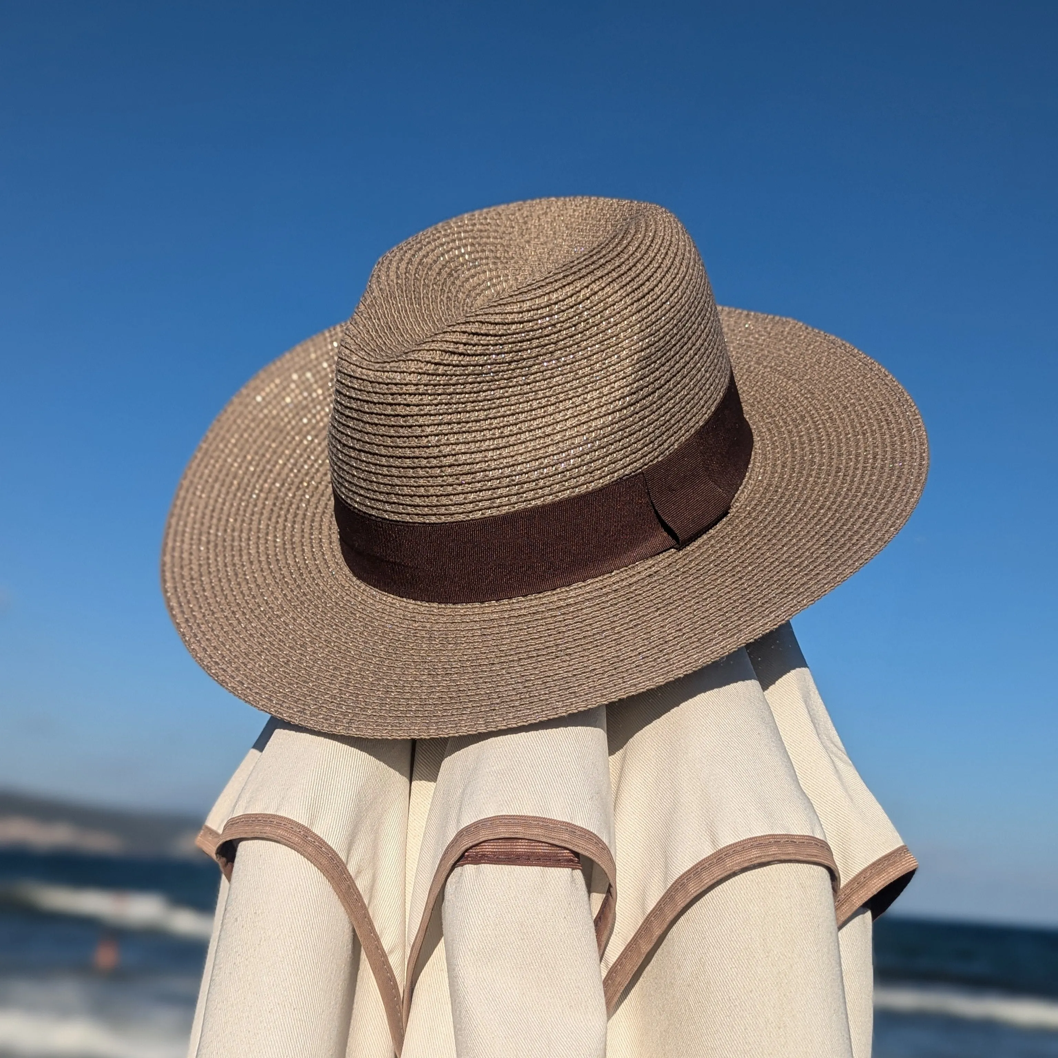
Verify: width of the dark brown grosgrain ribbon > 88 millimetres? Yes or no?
No
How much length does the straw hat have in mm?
332
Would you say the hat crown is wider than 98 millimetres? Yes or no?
Yes
